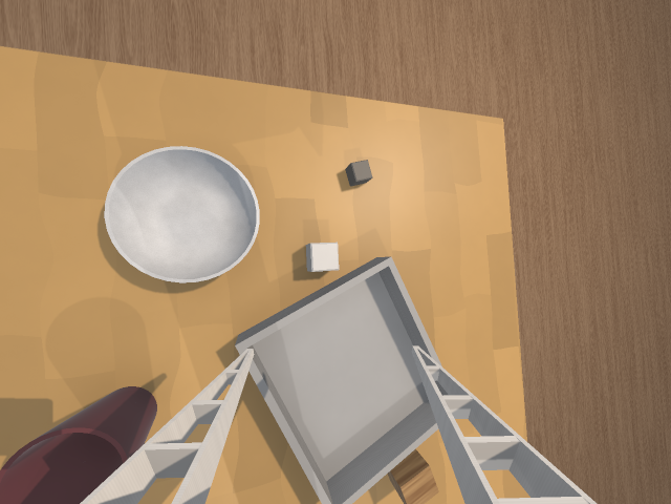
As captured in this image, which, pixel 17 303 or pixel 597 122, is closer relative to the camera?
pixel 17 303

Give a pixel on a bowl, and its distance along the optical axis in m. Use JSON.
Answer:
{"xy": [181, 214], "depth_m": 0.251}

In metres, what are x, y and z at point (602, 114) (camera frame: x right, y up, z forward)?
(2.007, 1.029, 1.867)

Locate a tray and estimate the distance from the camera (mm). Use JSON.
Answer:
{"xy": [346, 379], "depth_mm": 295}

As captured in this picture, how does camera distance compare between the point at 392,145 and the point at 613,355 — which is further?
the point at 613,355

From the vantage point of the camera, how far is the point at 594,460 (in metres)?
1.691

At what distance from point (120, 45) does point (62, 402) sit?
137.5 centimetres

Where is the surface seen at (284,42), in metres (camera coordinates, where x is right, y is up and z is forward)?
(-0.243, 0.999, 1.186)

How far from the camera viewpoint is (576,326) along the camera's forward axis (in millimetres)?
1691

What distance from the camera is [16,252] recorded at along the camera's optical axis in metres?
0.216

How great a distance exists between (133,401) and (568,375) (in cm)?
235.0

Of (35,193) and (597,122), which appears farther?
(597,122)

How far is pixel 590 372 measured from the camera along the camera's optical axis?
5.626 ft

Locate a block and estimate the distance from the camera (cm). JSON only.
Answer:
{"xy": [413, 480], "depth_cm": 26.9}

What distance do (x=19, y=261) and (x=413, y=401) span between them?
431 millimetres

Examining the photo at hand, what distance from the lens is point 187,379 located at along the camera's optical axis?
0.819 ft

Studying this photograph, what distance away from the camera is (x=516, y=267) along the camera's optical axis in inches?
61.23

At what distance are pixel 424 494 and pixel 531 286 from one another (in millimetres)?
1748

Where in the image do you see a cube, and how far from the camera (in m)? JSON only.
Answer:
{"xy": [322, 256], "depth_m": 0.264}

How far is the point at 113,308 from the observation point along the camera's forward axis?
23.5 cm

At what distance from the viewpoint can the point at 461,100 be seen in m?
1.484

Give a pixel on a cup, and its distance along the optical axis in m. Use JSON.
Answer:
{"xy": [80, 454], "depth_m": 0.202}
